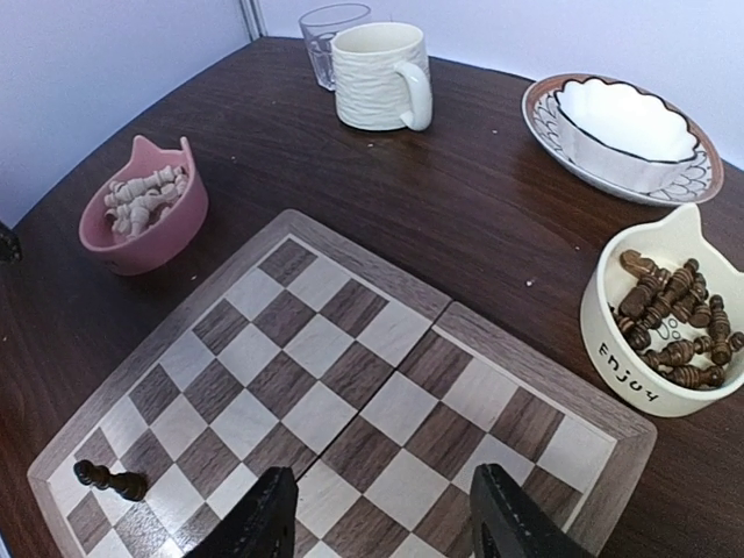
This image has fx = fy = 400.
Operator: Distance-wise, which is closer to the fingertips: the ribbed white mug at x=380, y=61 or the pink bowl at x=143, y=252?
(A) the pink bowl
(B) the ribbed white mug
Robot: A
Operator: Could you tell me the side and height adjustment to line the gripper up with the patterned plate at x=699, y=185?
(A) right 28.4 cm; up 5.5 cm
(B) right 28.4 cm; down 5.5 cm
(C) left 28.4 cm; down 5.5 cm
(D) left 28.4 cm; up 5.5 cm
Robot: A
Operator: What lateral and vertical jog brings the TCP onto the line toward the white scalloped bowl at x=621, y=134?
(A) right 23.7 cm; down 8.6 cm
(B) right 23.7 cm; up 8.6 cm
(C) left 23.7 cm; down 8.6 cm
(D) left 23.7 cm; up 8.6 cm
Robot: B
Operator: How far forward is the patterned plate at x=699, y=185, measured from the fingertips along where the gripper points?
(A) 21.3 cm
(B) 11.0 cm
Robot: A
